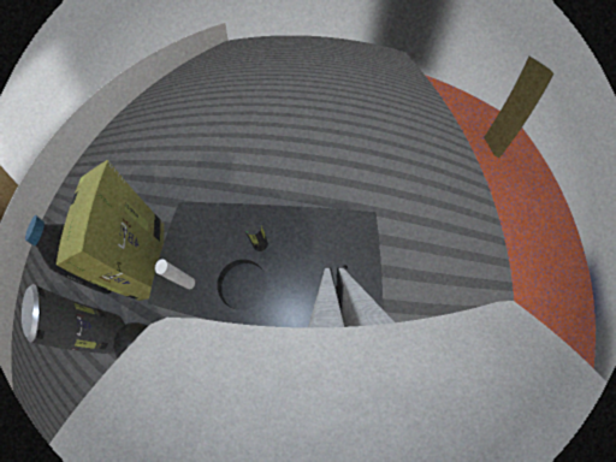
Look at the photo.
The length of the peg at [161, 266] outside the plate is 45 mm.
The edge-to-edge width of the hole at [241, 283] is 44 mm.
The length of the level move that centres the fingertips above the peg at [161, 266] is 116 mm.
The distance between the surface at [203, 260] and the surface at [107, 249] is 91 mm.
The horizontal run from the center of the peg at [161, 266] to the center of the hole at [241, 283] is 50 mm.
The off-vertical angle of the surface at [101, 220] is 0 degrees.
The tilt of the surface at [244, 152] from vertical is 90 degrees.
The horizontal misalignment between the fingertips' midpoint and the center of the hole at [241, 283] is 68 mm.
